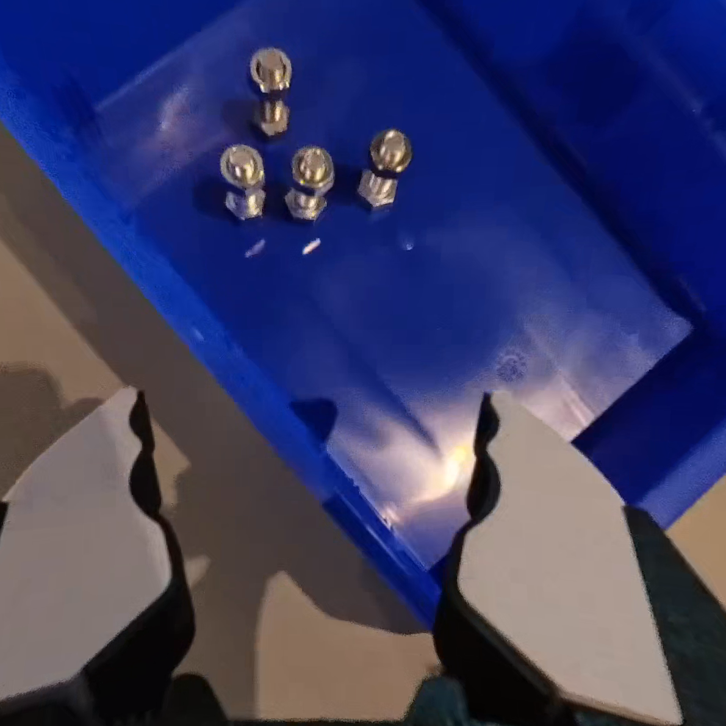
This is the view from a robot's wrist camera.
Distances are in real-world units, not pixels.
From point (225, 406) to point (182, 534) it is 14.2 cm.
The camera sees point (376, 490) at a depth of 21.9 cm.
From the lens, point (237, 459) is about 20.9 cm away.
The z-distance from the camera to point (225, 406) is 21.2 cm.
